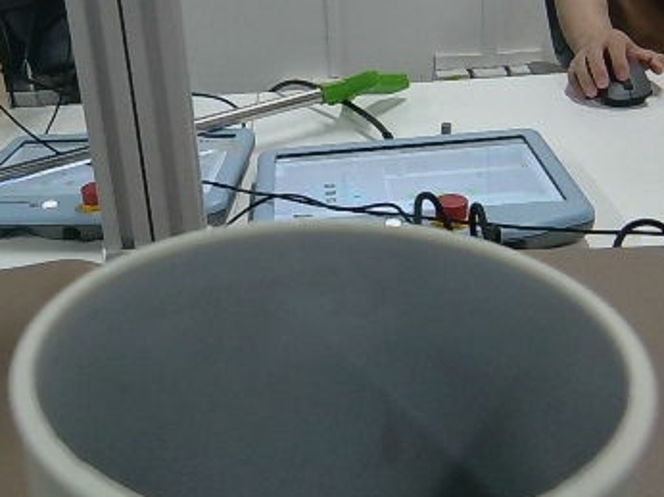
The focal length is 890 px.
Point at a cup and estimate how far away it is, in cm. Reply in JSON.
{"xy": [344, 425], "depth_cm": 16.1}
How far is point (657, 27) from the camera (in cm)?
153.6
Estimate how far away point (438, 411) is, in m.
0.155
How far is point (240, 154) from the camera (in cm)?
96.2
